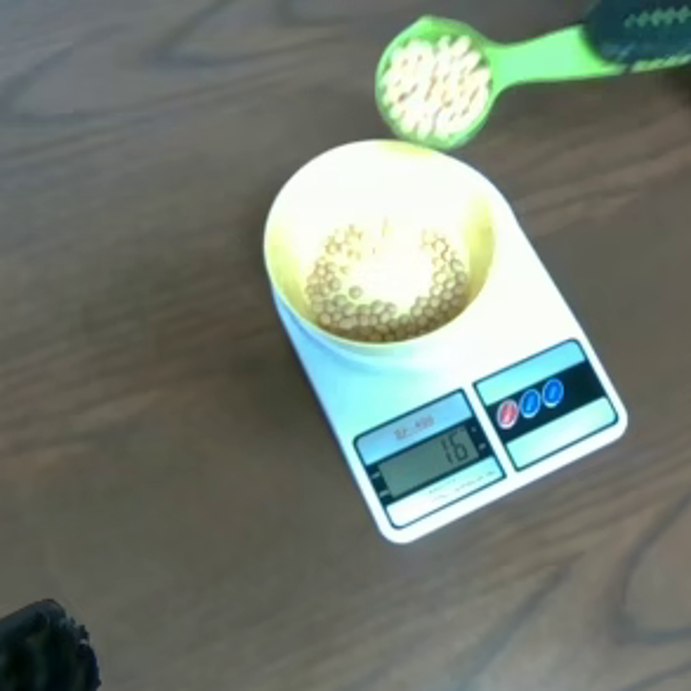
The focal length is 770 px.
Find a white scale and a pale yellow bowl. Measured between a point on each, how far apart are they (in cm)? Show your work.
White scale: pixel (458, 423), depth ≈ 42.1 cm
Pale yellow bowl: pixel (380, 182), depth ≈ 42.3 cm
Gap in the image plane ≈ 13.9 cm
Depth gap = 42.3 − 42.1 = 0.2 cm
Distance = √(gap in the image plane² + depth gap²) = √(13.9² + 0.2²) = 13.9 cm
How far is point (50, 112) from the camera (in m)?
0.51
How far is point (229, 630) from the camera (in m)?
0.40
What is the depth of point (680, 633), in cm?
40.6
